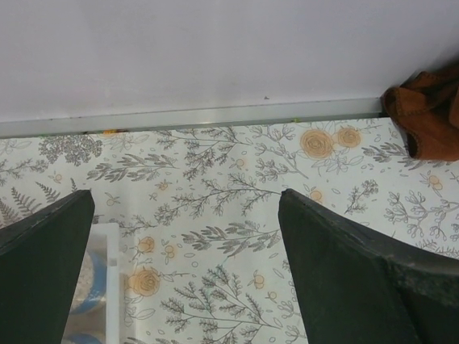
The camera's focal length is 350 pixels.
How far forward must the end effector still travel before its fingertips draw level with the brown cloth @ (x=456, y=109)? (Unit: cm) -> Around 19.1 cm forward.
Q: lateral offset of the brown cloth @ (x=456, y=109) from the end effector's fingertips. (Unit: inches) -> Looks like 11.4 in right.
